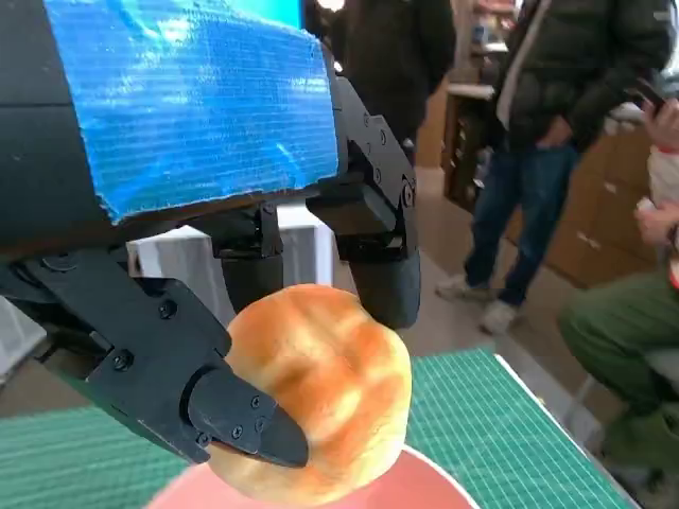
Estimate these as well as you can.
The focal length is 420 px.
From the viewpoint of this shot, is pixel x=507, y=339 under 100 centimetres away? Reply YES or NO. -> NO
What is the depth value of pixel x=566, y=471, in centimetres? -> about 34.9 centimetres
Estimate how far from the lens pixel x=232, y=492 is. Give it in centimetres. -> about 25.1 centimetres
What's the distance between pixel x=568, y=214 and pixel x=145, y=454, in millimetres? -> about 2241 millimetres
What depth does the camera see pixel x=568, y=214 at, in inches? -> about 83.1 inches
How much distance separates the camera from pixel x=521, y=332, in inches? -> about 68.7 inches
